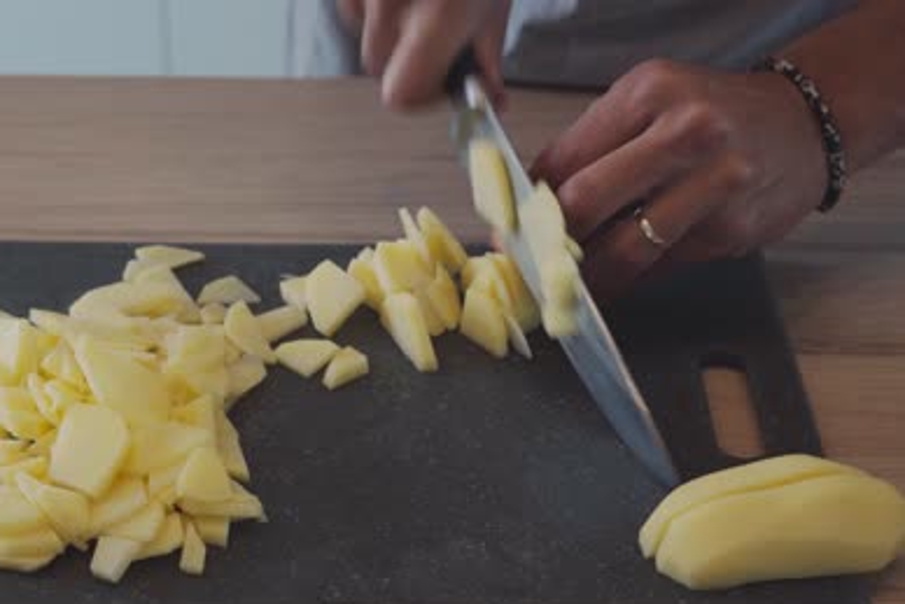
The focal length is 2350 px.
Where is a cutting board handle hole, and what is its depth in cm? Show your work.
Position in the image: (731, 406)
Endpoints: (714, 353), (747, 458)
Size in pixels = √((747 − 714)² + (458 − 353)²) = 110 px
True size ≈ 4.5 cm
Depth = focal length × true size ÷ size in pixels = 2350 × 4.5 ÷ 110 = 96.1 cm
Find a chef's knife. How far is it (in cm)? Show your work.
Position in the image: (591, 322)
Endpoints: (451, 71), (670, 486)
Size in pixels = √((670 − 451)² + (486 − 71)²) = 469 px
True size ≈ 18.3 cm
Depth = focal length × true size ÷ size in pixels = 2350 × 18.3 ÷ 469 = 91.7 cm
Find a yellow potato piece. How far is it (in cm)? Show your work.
Position in the image: (733, 486)
Endpoints: (640, 530), (845, 465)
Size in pixels = √((845 − 640)² + (530 − 465)²) = 215 px
True size ≈ 8.0 cm
Depth = focal length × true size ÷ size in pixels = 2350 × 8.0 ÷ 215 = 87.4 cm
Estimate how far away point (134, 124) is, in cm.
117.2
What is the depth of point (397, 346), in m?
0.987
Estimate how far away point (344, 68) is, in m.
1.233
